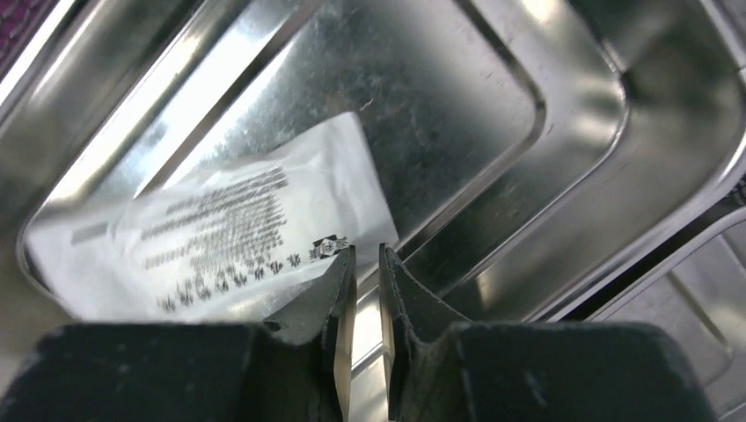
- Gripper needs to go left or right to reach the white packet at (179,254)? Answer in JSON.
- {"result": "left"}
